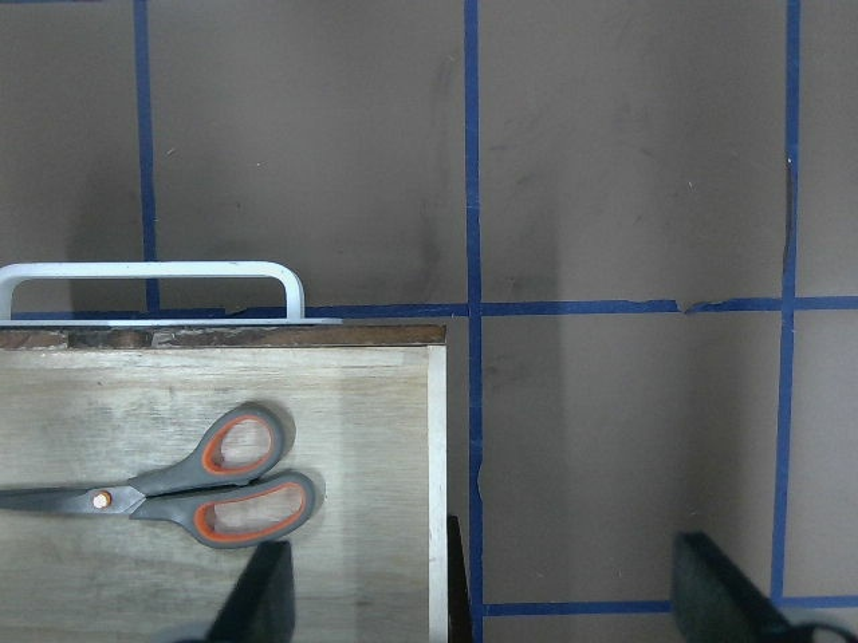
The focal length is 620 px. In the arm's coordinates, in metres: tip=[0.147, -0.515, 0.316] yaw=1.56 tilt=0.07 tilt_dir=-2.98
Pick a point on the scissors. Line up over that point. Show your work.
Scissors: at (174, 490)
Where the gripper would land: (454, 385)
Gap right in the image ~ -0.166 m
Gap up in the image ~ -0.044 m
Image right, in the arm's axes = (cos(yaw), sin(yaw)) = (cos(1.56), sin(1.56)) = (0.011, 1.000)
Image up, in the arm's axes = (-sin(yaw), cos(yaw)) = (-1.000, 0.011)
Move = gap right * image right + gap up * image up = -0.166 * (0.011, 1.000) + (-0.044) * (-1.000, 0.011) = (0.042, -0.166) m
Target = tip + move = (0.147, -0.515) + (0.042, -0.166) = (0.189, -0.681) m
Distance to move = sqrt(0.042**2 + (-0.166)**2) = 0.171 m
Lined up to begin with (within 0.02 m)? 0.171 >= 0.02, so no
